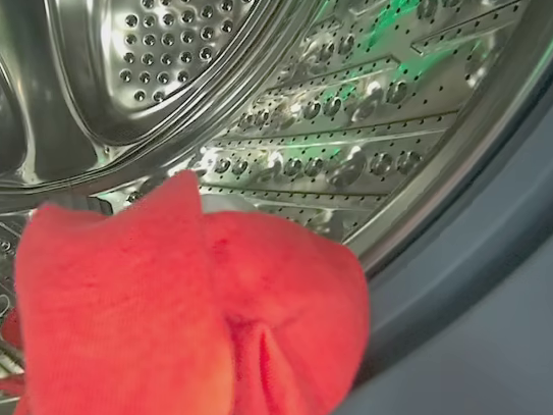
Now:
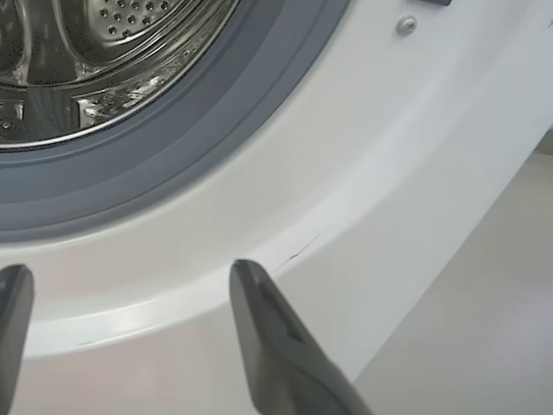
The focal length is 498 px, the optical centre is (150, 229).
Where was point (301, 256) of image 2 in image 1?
out of view
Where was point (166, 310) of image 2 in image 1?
out of view
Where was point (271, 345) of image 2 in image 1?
on the gripper
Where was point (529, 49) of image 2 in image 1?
out of view
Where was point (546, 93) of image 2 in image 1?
out of view
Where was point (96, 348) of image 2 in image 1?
out of view
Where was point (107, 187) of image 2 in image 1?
out of view
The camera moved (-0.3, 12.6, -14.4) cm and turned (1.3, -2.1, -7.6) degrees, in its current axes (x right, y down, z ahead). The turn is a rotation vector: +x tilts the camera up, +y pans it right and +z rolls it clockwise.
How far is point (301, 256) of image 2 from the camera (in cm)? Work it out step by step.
Match in image 1: out of view, so can't triangulate
Depth ≈ 29.3 cm
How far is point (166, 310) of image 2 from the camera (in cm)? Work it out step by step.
Match in image 1: out of view, so can't triangulate
Depth ≈ 31.7 cm
